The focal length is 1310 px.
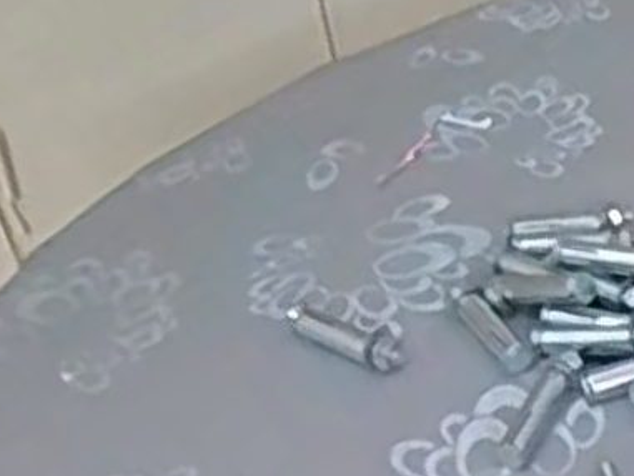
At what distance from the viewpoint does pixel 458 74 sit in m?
0.684

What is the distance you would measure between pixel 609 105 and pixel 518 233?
0.376ft

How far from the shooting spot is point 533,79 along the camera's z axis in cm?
66.5

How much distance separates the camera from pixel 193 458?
0.513 m

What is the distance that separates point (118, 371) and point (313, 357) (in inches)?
3.24

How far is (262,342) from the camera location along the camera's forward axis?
55.7 centimetres

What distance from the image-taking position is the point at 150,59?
1349 mm

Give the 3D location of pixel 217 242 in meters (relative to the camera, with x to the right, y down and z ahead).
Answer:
(-0.044, 0.001, 0.612)

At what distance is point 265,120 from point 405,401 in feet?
0.722

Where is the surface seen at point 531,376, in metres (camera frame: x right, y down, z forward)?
(0.082, 0.054, 0.502)

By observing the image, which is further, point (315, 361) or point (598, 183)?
point (598, 183)

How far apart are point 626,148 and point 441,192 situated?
0.298 ft

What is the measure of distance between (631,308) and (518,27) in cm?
24.5

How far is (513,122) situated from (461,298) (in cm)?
14.1

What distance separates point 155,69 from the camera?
135.9 centimetres

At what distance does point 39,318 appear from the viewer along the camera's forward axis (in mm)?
597

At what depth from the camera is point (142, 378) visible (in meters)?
0.556

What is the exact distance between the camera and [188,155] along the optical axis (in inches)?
26.35

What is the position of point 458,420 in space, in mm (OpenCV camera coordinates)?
(53, 68, 497)
